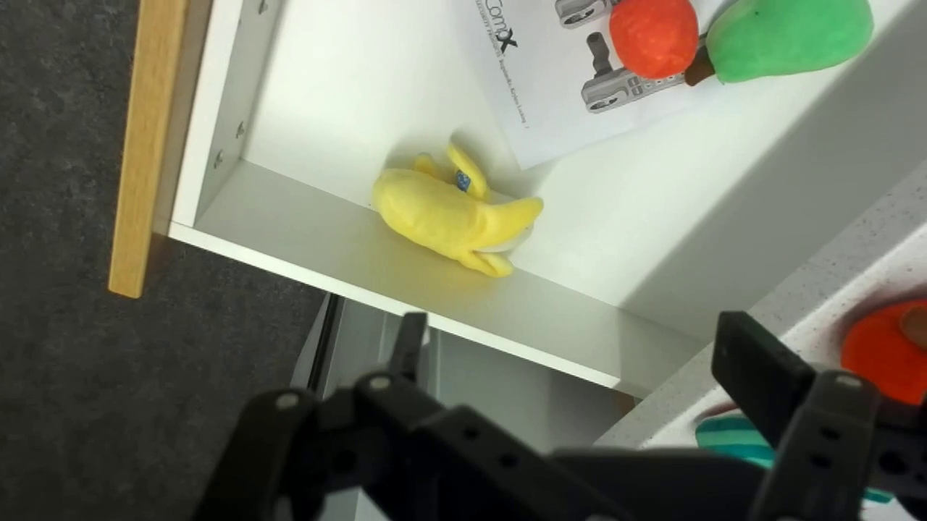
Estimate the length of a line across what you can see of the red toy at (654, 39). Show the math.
Real span ≈ 5.0 cm
Opposite edges: (612, 39), (698, 39)
Span in pixels = 698 − 612 = 86 px
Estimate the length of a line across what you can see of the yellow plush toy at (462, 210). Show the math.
Real span ≈ 10.2 cm
Opposite edges: (391, 168), (511, 240)
Span in pixels = √((511 − 391)² + (240 − 168)²) = 140 px
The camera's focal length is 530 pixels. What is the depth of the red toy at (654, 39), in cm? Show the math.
Distance from the camera = focal length × real span ÷ span in pixels = 530 × 5.0 ÷ 86 = 30.8 cm
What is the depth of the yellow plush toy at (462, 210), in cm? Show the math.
Distance from the camera = focal length × real span ÷ span in pixels = 530 × 10.2 ÷ 140 = 38.6 cm
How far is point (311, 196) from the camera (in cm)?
41.6
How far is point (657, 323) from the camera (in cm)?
48.3
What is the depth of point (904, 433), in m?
0.110
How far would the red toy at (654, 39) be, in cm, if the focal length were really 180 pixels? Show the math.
Distance from the camera = focal length × real span ÷ span in pixels = 180 × 5.0 ÷ 86 = 10.5 cm
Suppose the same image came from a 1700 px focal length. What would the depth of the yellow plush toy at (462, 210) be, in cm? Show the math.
Distance from the camera = focal length × real span ÷ span in pixels = 1700 × 10.2 ÷ 140 = 123.9 cm
